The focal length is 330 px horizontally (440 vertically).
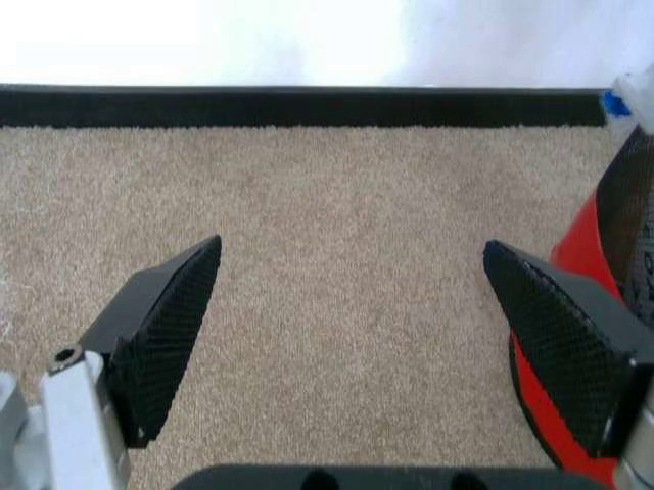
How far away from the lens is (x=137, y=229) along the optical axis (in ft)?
1.297

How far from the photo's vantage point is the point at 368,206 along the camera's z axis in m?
0.435

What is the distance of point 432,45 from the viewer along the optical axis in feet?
1.423

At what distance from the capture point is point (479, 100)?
487mm

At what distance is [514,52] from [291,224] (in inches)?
13.82

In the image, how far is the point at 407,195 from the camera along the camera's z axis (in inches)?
17.64

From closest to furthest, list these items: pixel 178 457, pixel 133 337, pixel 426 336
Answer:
pixel 133 337, pixel 178 457, pixel 426 336

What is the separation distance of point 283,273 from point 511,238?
0.294 metres

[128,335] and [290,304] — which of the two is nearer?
[128,335]

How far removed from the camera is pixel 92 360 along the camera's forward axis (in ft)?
0.231

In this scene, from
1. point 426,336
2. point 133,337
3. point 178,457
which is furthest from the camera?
point 426,336

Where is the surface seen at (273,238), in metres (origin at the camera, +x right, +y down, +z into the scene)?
(-0.062, -0.009, 0.403)

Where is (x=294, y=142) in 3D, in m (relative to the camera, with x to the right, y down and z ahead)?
(-0.043, -0.115, 0.476)

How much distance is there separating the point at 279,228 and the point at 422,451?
0.792ft

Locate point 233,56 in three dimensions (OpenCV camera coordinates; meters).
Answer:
(-0.117, -0.186, 0.423)

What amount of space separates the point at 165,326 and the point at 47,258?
0.392 m

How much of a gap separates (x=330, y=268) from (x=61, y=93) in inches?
15.72

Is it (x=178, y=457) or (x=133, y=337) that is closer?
(x=133, y=337)

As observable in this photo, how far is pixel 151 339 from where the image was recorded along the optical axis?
80 millimetres

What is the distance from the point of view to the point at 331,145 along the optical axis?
47.8 centimetres

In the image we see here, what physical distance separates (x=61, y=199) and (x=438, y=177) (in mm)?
494

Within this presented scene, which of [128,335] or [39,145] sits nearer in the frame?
[128,335]

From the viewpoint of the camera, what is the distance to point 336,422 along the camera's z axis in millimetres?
316
